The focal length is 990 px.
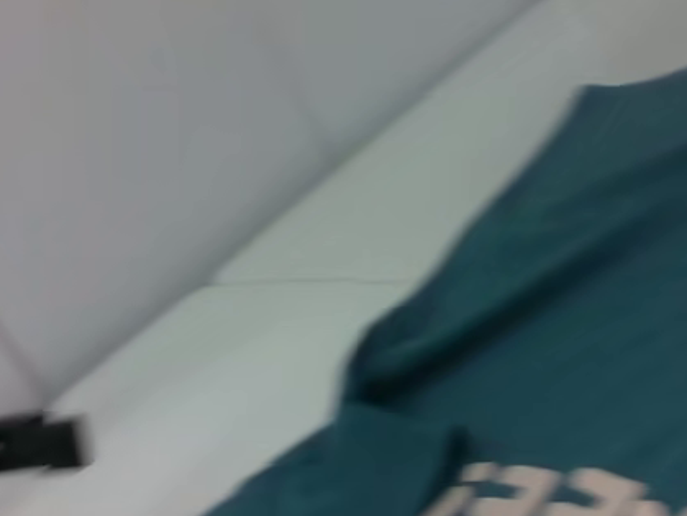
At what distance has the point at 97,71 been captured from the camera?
92.8cm

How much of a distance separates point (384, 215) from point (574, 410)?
41.0 centimetres

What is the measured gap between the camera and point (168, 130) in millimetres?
971

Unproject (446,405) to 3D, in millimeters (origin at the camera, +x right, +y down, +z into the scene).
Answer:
(54, 77, 517)

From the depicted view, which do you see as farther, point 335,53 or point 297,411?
point 335,53

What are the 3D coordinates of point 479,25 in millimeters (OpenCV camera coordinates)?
(160, -274, 1176)

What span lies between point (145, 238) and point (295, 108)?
215mm

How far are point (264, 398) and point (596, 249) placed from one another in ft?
0.772

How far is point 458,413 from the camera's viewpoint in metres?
0.505

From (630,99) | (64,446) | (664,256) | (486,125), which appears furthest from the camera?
(486,125)

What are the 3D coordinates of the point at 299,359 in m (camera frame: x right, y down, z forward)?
(-0.030, 0.070, 0.680)

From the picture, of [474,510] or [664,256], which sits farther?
[664,256]

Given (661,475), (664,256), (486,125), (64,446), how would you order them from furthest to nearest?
(486,125), (664,256), (64,446), (661,475)

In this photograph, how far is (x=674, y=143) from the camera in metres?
0.634

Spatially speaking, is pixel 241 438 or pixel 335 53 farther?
pixel 335 53

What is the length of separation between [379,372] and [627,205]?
185mm

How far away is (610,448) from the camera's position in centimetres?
41.9

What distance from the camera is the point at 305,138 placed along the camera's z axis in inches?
41.78

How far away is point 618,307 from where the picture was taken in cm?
51.4

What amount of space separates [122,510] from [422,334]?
0.717 feet

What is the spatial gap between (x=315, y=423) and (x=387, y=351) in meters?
0.069

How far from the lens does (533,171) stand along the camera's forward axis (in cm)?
73.5

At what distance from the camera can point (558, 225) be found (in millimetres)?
628
